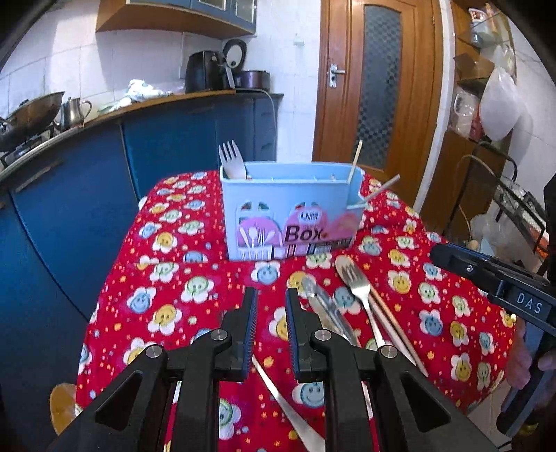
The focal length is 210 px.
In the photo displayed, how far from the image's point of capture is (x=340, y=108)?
4.018ft

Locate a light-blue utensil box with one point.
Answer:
(288, 216)

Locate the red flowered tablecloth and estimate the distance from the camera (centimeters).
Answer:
[167, 278], 24.4 centimeters

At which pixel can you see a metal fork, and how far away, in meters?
(361, 292), 0.225 meters

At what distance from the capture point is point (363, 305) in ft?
0.72

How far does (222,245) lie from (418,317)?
0.956 ft

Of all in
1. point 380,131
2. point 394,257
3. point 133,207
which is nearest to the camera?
point 394,257

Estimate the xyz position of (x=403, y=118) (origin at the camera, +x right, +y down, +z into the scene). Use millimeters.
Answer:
(885, -818, 1094)

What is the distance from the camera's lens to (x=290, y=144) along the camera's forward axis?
1.55 meters

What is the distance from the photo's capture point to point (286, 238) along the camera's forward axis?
0.27 meters

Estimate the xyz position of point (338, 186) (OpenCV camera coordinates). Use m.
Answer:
(0.076, -0.060, 0.235)

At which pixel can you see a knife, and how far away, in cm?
(327, 309), 21.5 cm

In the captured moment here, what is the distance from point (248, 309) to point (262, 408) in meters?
0.12

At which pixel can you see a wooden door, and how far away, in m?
(379, 83), 1.020 m

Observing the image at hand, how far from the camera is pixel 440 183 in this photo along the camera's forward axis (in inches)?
41.96

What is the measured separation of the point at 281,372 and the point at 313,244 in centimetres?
16.9

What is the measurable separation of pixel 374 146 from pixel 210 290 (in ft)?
4.95

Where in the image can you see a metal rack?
(514, 195)

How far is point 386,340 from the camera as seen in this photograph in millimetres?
183

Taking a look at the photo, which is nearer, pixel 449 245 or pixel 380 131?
pixel 449 245

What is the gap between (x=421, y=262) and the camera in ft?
0.90

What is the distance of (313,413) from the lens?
133 mm
